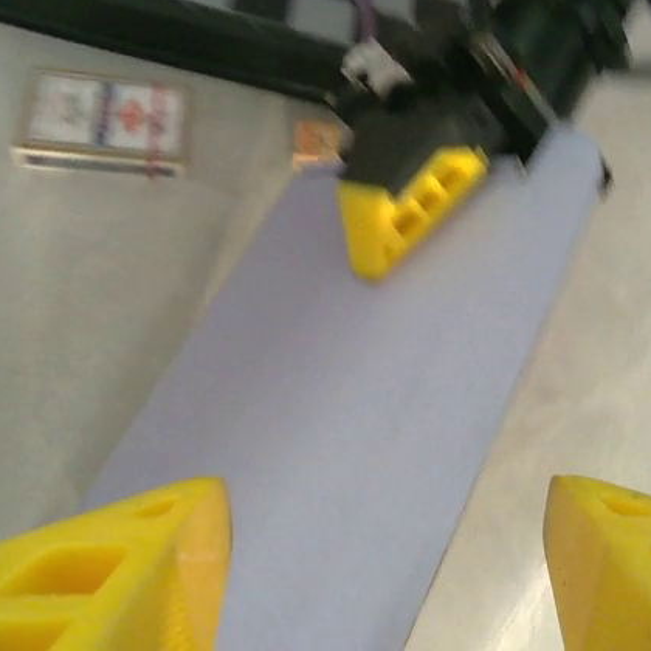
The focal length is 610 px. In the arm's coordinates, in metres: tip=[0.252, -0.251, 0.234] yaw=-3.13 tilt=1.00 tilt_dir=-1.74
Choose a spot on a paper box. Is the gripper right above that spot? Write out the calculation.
Paper box: at (346, 388)
Spot straight below the gripper: (293, 568)
Gap right in the image ≈ 0.014 m
Gap up in the image ≈ 0.058 m
Image right, in the arm's axes = (cos(yaw), sin(yaw)) = (cos(-3.13), sin(-3.13)) = (-1.000, -0.012)
Image up, in the arm's axes = (-sin(yaw), cos(yaw)) = (0.012, -1.000)
Move = gap right × image right + gap up × image up = 0.014 × (-1.000, -0.012) + 0.058 × (0.012, -1.000) = (-0.013, -0.058) m
Goal = tip + move = (0.252, -0.251) + (-0.013, -0.058) = (0.239, -0.309) m
Distance to move = √((-0.013)² + (-0.058)²) = 0.059 m
Lined up (within 0.02 m)? 0.059 ≥ 0.02, so no
